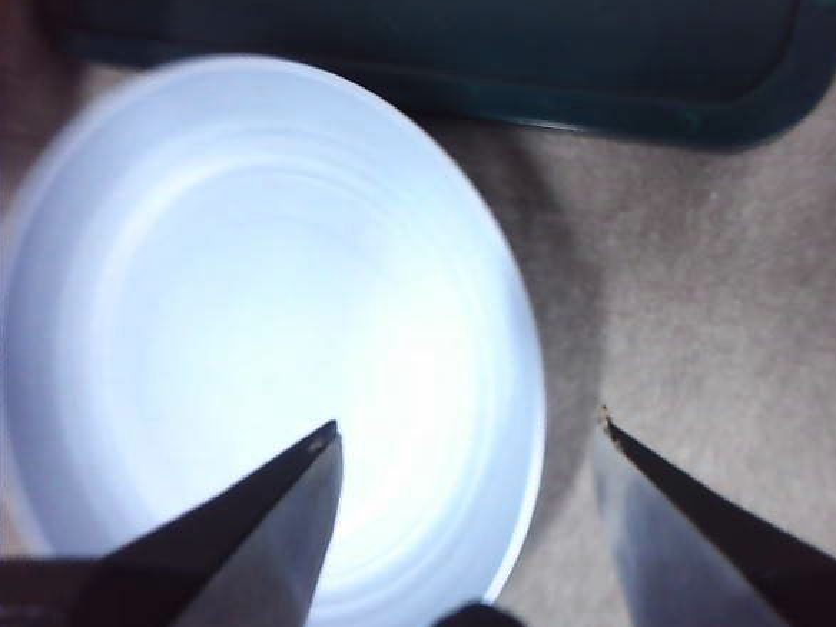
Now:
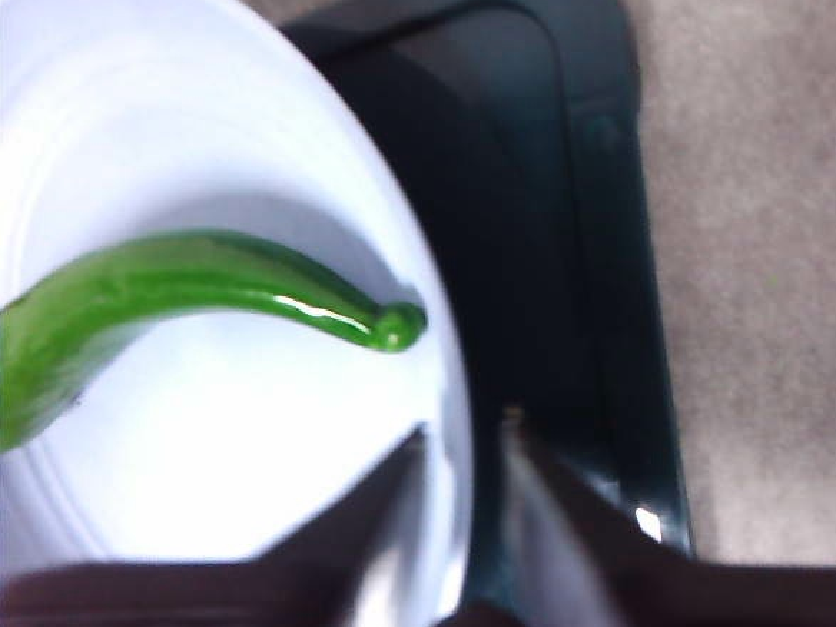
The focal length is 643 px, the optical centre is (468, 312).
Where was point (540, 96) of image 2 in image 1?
out of view
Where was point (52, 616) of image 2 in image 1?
on the gripper
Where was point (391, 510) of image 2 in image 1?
on the gripper
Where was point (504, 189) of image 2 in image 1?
out of view
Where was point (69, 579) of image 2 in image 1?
on the gripper
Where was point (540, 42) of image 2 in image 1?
out of view
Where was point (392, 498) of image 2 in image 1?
on the gripper
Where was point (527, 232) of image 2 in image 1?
out of view
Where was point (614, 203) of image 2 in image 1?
out of view
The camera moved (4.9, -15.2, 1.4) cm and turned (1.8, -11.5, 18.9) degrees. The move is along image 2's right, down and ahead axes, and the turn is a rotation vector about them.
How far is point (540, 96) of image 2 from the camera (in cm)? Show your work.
Same point in image 1: out of view, so can't triangulate
Depth by eye ≈ 12.9 cm
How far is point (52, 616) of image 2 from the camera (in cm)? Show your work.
Same point in image 1: it moves with the camera, so can't triangulate
Depth by eye ≈ 5.3 cm
